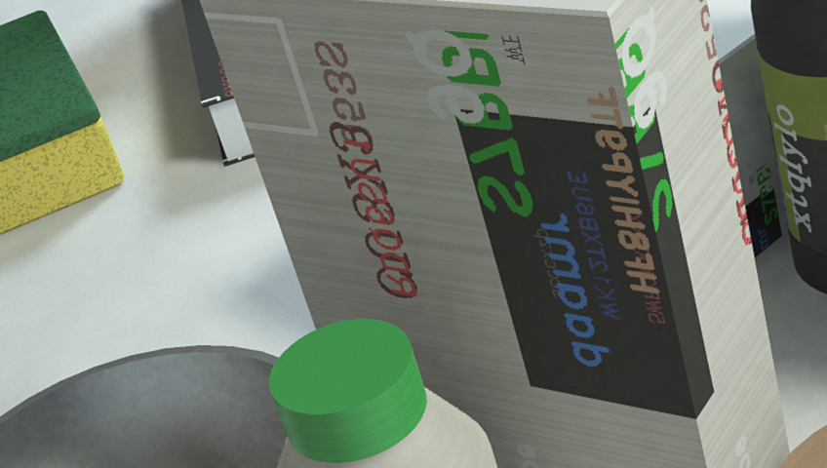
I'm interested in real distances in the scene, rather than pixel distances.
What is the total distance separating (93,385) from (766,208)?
7.80 inches

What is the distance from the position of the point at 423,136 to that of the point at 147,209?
0.281 metres

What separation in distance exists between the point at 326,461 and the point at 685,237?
8.6 cm

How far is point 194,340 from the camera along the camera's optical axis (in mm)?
578

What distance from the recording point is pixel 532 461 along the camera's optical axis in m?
0.434

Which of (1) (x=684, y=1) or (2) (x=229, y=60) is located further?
(2) (x=229, y=60)

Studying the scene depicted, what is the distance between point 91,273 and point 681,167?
0.301 m

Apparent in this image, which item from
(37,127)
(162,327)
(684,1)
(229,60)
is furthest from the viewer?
(37,127)

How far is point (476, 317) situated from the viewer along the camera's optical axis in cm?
41.3

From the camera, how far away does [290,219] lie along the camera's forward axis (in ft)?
1.405

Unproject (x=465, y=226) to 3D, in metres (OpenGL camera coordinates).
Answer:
(0.011, 0.002, -0.397)

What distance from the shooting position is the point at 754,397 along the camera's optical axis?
1.374ft

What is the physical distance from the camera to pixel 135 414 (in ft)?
1.669

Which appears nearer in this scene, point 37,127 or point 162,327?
point 162,327

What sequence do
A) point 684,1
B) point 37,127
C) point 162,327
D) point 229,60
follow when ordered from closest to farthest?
point 684,1 → point 229,60 → point 162,327 → point 37,127

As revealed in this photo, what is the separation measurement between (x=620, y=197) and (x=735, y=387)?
0.066 metres

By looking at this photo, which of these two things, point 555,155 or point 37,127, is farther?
point 37,127

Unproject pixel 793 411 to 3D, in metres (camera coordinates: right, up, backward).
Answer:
(0.099, -0.046, -0.482)

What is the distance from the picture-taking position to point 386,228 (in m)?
0.412

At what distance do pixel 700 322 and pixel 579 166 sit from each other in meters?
0.048

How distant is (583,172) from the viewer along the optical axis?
1.209ft

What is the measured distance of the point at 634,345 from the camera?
39.1 cm

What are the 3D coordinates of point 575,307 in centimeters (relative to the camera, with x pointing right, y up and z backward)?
(3.5, -1.6, -39.4)
